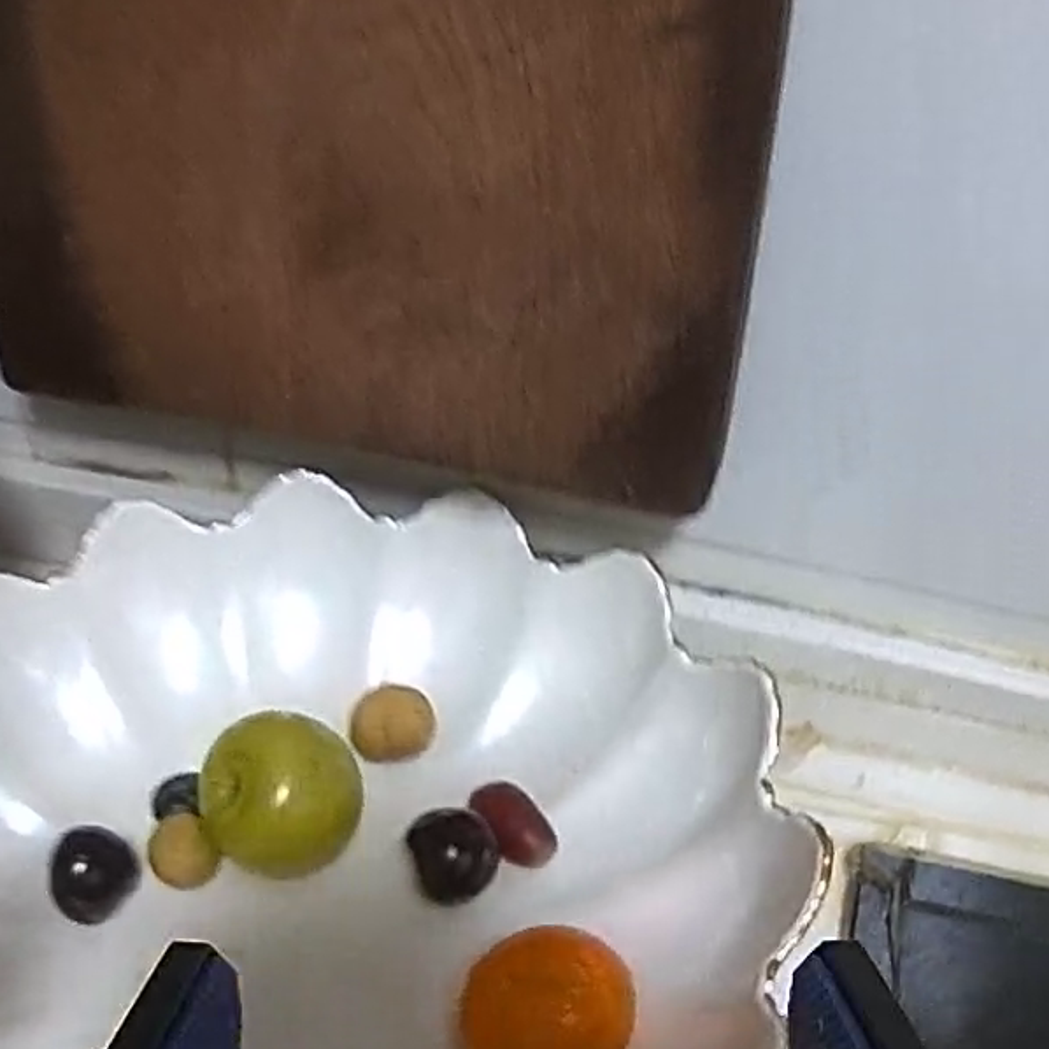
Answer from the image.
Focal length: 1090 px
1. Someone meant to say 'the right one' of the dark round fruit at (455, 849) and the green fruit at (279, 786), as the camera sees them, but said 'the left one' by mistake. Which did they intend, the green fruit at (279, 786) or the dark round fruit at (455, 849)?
the dark round fruit
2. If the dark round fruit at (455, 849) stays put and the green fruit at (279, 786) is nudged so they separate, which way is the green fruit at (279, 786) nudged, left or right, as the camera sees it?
left
